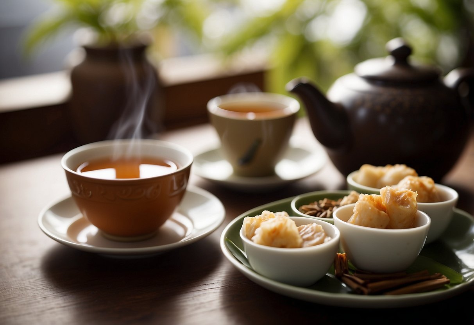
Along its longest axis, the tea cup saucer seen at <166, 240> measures 138 mm.
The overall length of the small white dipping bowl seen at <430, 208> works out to 82 mm.
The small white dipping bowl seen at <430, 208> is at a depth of 550 mm.
